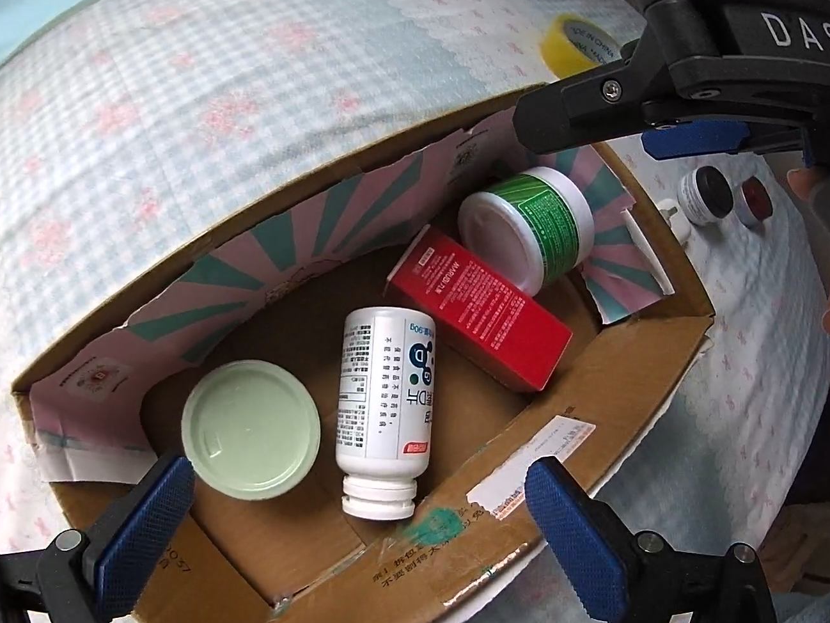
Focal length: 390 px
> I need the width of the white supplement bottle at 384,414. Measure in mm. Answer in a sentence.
The true width of the white supplement bottle at 384,414 is 47 mm.
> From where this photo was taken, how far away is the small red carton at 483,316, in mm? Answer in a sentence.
From where the picture was taken, the small red carton at 483,316 is about 203 mm away.
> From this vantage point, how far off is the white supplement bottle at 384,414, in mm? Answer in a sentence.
The white supplement bottle at 384,414 has a depth from the camera of 185 mm.
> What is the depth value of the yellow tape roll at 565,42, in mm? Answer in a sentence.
The yellow tape roll at 565,42 appears at a camera distance of 253 mm.
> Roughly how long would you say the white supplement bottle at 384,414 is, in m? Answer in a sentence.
The physical length of the white supplement bottle at 384,414 comes to roughly 0.108 m.
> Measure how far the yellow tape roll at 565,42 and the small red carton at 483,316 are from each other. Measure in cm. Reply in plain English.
Straight-line distance, the yellow tape roll at 565,42 to the small red carton at 483,316: 30.6 cm.
